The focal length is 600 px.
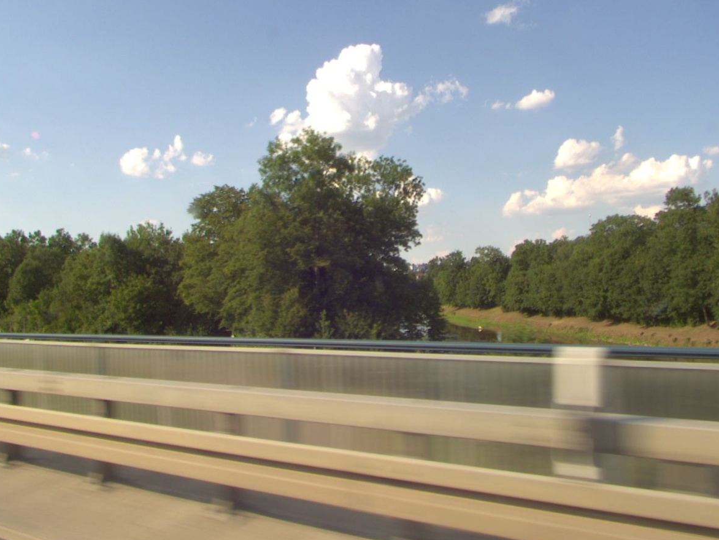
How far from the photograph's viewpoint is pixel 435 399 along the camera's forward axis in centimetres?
424

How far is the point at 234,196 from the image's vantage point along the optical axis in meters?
59.0

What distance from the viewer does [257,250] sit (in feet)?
149

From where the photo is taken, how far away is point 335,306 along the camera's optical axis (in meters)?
47.6

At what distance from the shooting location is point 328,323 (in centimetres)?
4296

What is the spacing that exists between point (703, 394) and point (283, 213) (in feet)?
144

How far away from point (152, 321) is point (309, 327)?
30988 mm

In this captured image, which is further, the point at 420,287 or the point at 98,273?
the point at 98,273

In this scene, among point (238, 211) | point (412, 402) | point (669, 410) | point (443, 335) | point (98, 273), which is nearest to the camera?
point (669, 410)

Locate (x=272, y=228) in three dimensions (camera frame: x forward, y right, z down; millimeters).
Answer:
(45839, -6740, -2999)

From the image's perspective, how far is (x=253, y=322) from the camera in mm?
46933

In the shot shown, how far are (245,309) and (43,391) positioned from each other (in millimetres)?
49402

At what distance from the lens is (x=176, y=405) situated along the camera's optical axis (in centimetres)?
412

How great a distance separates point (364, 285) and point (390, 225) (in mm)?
6515

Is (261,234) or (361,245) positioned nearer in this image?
(261,234)

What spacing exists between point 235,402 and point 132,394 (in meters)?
1.00

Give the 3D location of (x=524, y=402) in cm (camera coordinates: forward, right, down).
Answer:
(388, 105, 81)

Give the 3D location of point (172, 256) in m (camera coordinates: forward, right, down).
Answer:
(72.43, -22.93, -1.62)

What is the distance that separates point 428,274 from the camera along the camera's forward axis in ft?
215

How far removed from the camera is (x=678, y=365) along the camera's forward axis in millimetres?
3511

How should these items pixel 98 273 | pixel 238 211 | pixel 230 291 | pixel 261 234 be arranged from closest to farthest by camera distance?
pixel 261 234
pixel 230 291
pixel 238 211
pixel 98 273

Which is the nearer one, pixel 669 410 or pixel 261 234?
pixel 669 410

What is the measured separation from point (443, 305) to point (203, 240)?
26.4 meters
